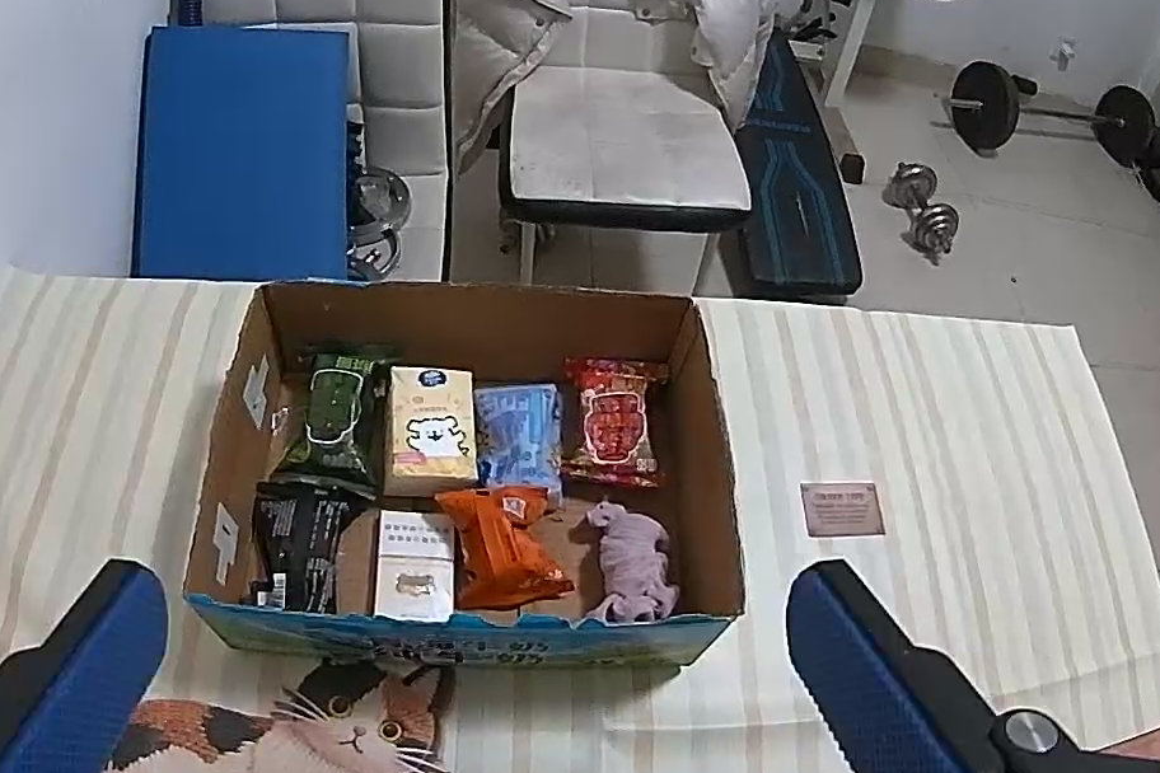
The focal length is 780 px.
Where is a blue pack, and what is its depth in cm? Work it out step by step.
Location: (519, 436)
Edge pixels: (478, 443), (561, 443)
Size in the image = 561 - 478 = 83 px
Actual size ≈ 6.2 cm
Distance = focal length * actual size / size in the image = 780 * 6.2 / 83 = 58.3 cm
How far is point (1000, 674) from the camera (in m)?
0.48
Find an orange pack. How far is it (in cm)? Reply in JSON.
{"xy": [500, 551], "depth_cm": 50.0}
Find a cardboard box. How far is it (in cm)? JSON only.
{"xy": [710, 443], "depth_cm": 50.7}
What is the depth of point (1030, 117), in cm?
223.1
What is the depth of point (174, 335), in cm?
66.9
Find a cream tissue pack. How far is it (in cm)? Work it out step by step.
Location: (430, 449)
Edge pixels: (431, 368), (431, 496)
Size in the image = 496 - 368 = 128 px
Actual size ≈ 9.8 cm
Distance = focal length * actual size / size in the image = 780 * 9.8 / 128 = 59.7 cm
